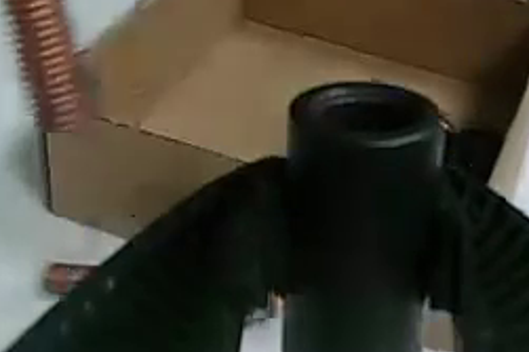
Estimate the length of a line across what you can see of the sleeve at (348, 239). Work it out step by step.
True size ≈ 2.1 cm
Edge pixels: (287, 236), (439, 244)
Size in the image = √((439 − 287)² + (244 − 236)²) = 152 px
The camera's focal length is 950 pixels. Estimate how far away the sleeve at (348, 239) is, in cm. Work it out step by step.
Distance = focal length × true size ÷ size in the image = 950 × 2.1 ÷ 152 = 13.1 cm
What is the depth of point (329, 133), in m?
0.124
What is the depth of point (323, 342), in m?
0.136
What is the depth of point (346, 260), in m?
0.129
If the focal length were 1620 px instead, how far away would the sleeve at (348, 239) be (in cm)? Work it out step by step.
Distance = focal length × true size ÷ size in the image = 1620 × 2.1 ÷ 152 = 22.4 cm
